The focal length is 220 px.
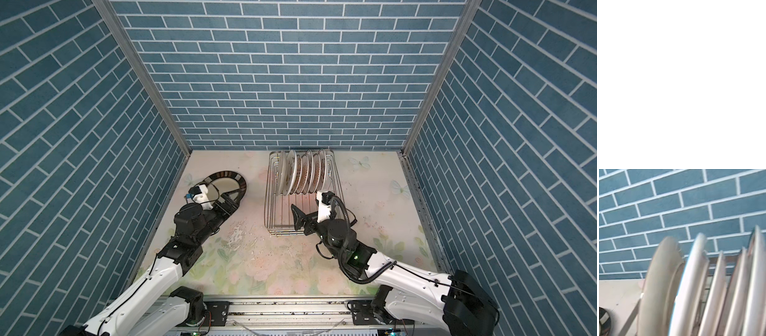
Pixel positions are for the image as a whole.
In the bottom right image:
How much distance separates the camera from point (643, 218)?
64.5cm

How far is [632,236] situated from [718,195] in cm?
26.5

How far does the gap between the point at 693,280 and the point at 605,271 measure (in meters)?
0.584

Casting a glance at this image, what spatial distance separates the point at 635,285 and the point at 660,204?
237mm

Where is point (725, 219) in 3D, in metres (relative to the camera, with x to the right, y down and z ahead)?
(0.092, -0.068, 0.587)

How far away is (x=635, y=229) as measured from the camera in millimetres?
668

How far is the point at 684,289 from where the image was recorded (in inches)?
10.57

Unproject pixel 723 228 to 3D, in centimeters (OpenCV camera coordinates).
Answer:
(8.9, -5.0, 59.9)

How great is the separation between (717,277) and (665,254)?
0.247 feet

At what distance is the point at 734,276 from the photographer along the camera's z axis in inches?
11.70

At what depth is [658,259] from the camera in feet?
0.995

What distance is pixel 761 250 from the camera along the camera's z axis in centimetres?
27.0

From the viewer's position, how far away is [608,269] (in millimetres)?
779

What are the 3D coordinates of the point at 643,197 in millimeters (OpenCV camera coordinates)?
(-110, -134, 617)

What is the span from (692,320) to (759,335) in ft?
0.240

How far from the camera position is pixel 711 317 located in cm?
27.6

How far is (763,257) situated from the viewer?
27.1cm
